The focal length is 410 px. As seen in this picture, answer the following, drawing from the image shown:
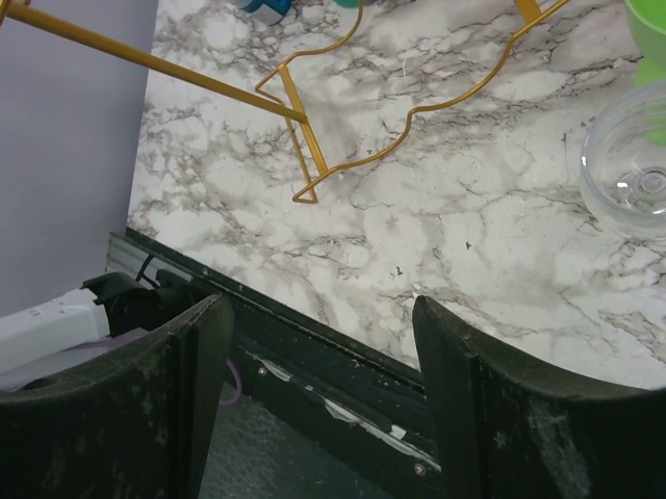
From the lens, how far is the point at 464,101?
393 mm

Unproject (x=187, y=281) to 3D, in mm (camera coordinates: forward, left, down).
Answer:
(662, 241, 47)

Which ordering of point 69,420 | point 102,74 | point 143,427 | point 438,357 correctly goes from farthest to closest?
point 102,74 > point 438,357 > point 143,427 > point 69,420

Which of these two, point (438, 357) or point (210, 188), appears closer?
point (438, 357)

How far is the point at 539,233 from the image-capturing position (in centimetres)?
35.4

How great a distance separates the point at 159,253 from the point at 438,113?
534 mm

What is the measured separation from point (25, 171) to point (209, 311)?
2.454 ft

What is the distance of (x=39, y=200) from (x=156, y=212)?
201 mm

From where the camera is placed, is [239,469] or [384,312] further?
[239,469]

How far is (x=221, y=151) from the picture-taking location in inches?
24.13

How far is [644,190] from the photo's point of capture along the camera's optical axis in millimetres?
290

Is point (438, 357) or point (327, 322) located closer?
point (438, 357)

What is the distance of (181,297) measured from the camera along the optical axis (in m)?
0.62

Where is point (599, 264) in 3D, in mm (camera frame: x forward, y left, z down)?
(328, -214, 10)

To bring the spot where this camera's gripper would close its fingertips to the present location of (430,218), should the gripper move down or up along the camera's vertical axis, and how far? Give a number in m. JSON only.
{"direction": "up", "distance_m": 0.054}

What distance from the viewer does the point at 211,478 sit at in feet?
2.06

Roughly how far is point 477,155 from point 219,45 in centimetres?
44.9

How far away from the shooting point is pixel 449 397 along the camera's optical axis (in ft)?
0.33

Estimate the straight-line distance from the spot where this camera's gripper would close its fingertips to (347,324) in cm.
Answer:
33.5

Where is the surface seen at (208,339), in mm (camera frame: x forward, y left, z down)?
(122, 38, 26)

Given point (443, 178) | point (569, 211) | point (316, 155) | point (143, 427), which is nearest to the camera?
point (143, 427)

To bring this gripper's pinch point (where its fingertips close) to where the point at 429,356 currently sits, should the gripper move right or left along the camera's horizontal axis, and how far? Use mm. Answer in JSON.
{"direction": "right", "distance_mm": 34}

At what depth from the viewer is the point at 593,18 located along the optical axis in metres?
0.33

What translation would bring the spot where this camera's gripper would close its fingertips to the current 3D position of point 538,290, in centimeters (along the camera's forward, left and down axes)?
(20.6, -18.3, 1.4)

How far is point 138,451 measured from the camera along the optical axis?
81 mm

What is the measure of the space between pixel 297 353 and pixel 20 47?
63.8 centimetres

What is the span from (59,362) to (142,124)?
483 millimetres
